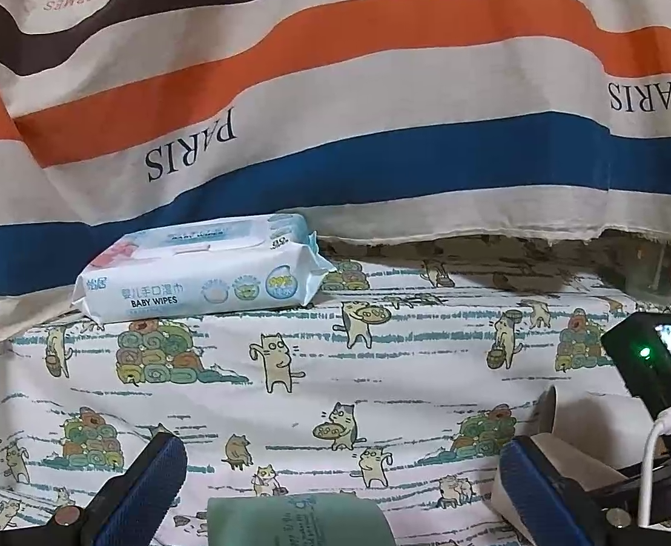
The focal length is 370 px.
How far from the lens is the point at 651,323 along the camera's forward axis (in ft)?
0.431

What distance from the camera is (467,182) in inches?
12.63

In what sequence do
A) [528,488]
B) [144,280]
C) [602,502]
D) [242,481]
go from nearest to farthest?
1. [528,488]
2. [602,502]
3. [144,280]
4. [242,481]

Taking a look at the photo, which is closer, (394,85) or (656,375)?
(656,375)

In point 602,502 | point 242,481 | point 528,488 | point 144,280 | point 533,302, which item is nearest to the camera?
point 528,488

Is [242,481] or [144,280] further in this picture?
[242,481]

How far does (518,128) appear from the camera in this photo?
281 mm

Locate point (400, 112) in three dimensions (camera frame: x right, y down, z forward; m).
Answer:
(0.057, -0.145, 0.308)

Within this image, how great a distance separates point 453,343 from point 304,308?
0.419 ft

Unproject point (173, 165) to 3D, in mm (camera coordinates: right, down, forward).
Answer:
(-169, -118, 357)

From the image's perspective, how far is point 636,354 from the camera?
132 mm

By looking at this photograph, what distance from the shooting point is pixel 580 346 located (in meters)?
0.313

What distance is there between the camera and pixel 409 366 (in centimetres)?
29.2

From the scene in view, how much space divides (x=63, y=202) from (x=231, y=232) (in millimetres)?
183

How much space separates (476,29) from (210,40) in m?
0.254

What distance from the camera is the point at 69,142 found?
27.6 centimetres

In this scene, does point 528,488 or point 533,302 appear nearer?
point 528,488

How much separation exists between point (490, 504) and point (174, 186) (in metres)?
0.424

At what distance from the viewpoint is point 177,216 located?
36.2cm

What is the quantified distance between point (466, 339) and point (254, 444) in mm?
204

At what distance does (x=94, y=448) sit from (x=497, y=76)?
508 mm

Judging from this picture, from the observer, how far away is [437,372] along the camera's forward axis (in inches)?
11.70

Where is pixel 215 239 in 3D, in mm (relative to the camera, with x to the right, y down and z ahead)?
(-97, -29, 293)
